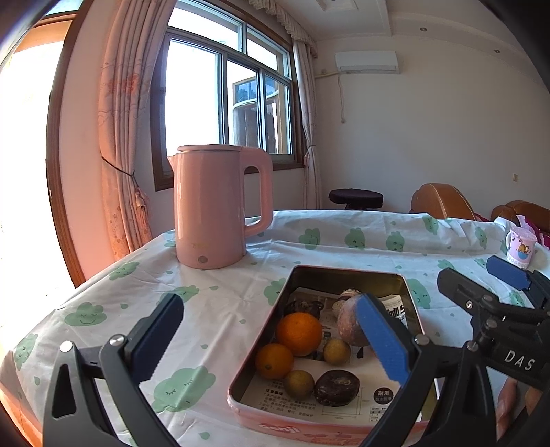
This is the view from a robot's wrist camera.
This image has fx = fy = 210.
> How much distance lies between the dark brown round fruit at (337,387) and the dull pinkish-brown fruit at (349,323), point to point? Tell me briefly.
Roughly 2.2 in in a straight line.
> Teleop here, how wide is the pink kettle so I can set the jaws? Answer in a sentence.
It's about 7.2 in across.
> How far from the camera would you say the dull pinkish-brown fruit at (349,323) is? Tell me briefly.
Close to 6.2 in.
